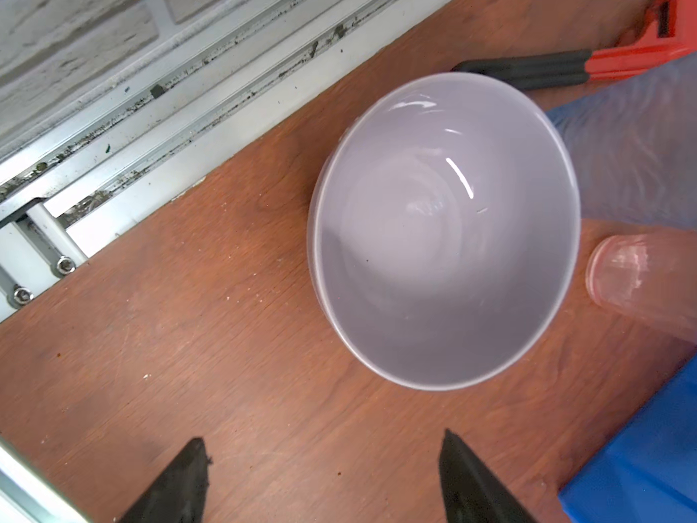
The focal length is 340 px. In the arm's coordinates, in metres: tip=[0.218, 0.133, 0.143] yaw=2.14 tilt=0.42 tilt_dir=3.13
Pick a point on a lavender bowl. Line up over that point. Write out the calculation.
Lavender bowl: at (441, 237)
Spot straight below the gripper: (273, 313)
Gap right in the image ≈ 0.123 m
Gap up in the image ≈ 0.046 m
Image right, in the arm's axes = (cos(yaw), sin(yaw)) = (cos(2.14), sin(2.14)) = (-0.539, 0.842)
Image up, in the arm's axes = (-sin(yaw), cos(yaw)) = (-0.842, -0.539)
Move = gap right × image right + gap up × image up = 0.123 × (-0.539, 0.842) + 0.046 × (-0.842, -0.539) = (-0.105, 0.079) m
Target = tip + move = (0.218, 0.133) + (-0.105, 0.079) = (0.113, 0.212) m
Distance to move = √((-0.105)² + 0.079²) = 0.131 m
Lined up before moving (within 0.02 m)? 0.131 ≥ 0.02, so no
